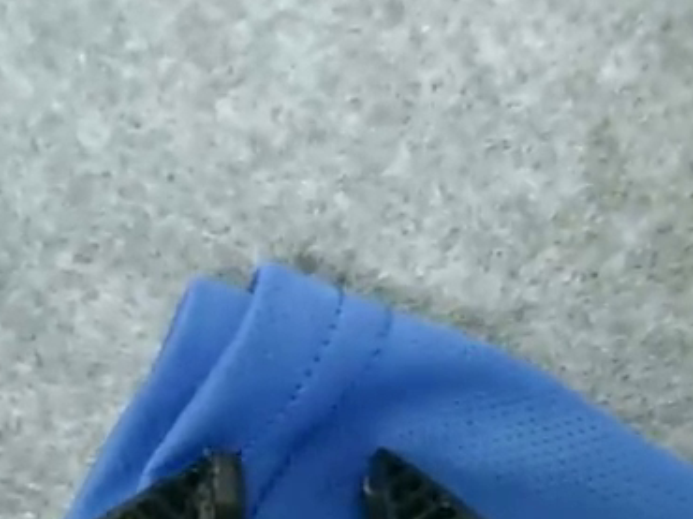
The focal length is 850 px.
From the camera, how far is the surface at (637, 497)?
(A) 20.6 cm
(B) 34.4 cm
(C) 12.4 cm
C
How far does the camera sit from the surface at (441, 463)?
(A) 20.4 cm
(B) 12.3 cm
B
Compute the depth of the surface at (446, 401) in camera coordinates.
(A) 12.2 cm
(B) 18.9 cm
A
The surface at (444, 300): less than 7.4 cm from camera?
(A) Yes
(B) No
B
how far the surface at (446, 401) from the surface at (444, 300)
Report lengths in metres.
0.015 m
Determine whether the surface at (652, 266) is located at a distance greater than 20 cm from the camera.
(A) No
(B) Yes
A
